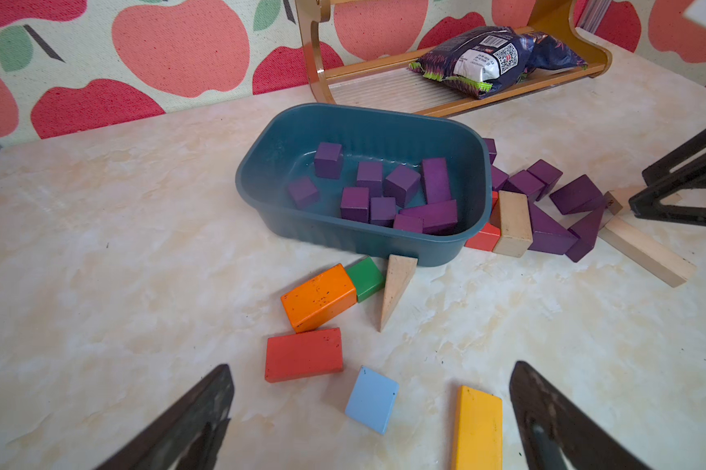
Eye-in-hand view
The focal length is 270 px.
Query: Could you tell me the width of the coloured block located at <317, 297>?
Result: approximately 1.4in
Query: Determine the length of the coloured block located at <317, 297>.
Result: approximately 2.3in
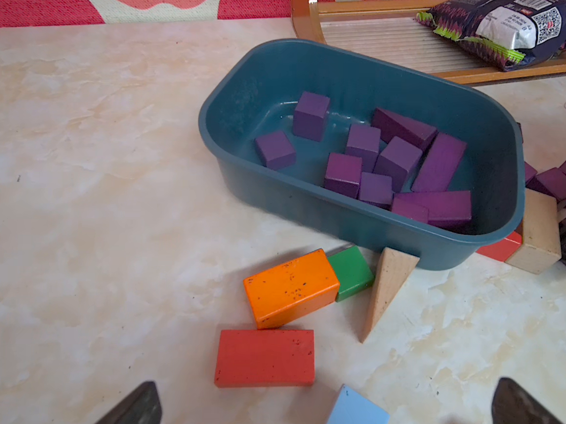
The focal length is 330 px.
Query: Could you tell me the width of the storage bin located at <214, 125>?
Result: approximately 6.1in
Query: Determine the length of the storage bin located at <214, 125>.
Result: approximately 9.2in
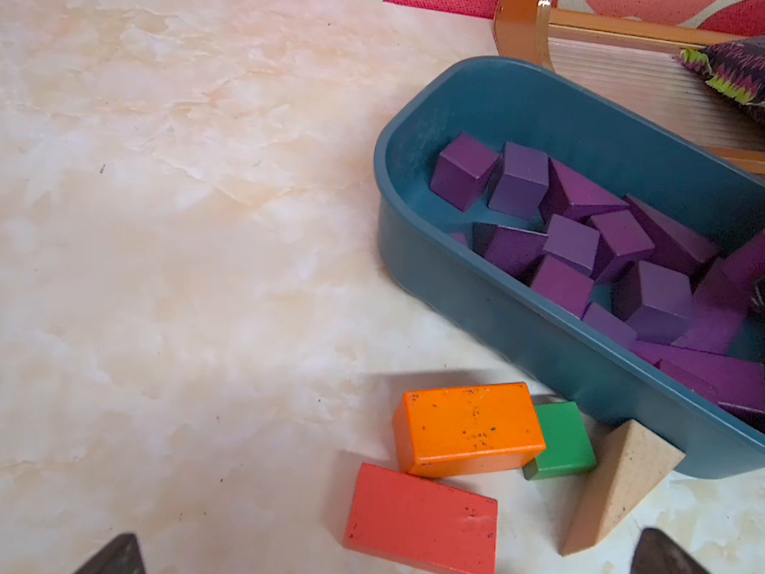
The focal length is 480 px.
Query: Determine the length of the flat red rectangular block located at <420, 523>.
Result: approximately 2.4in
